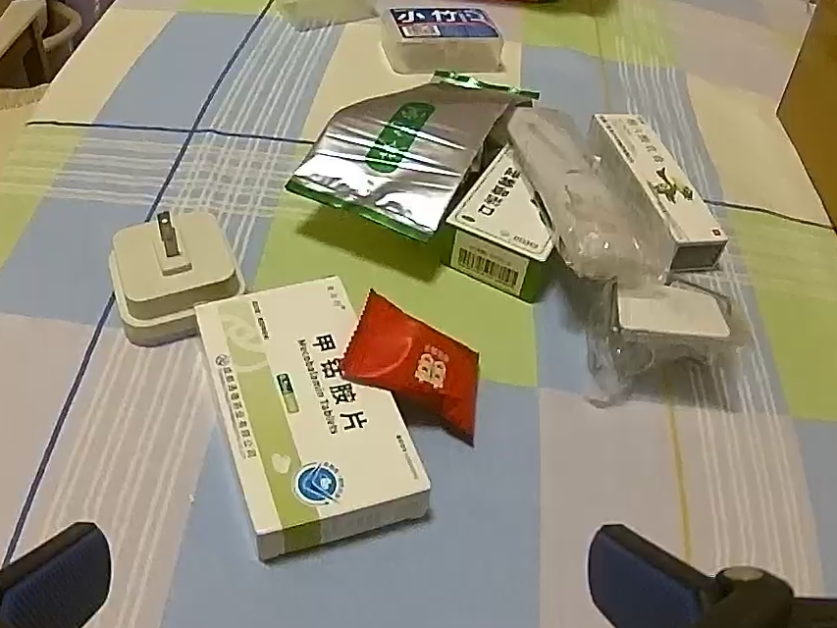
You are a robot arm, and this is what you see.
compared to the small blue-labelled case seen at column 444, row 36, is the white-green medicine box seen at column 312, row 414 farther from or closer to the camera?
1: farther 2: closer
2: closer

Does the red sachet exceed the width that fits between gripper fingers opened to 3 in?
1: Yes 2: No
2: No

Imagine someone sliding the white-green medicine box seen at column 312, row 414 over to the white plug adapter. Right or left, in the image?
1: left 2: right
1: left

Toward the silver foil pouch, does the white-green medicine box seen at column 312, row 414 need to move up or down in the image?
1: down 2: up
2: up

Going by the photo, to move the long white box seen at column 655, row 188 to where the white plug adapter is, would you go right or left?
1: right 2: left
2: left

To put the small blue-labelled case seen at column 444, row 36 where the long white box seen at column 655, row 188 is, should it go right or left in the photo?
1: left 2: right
2: right

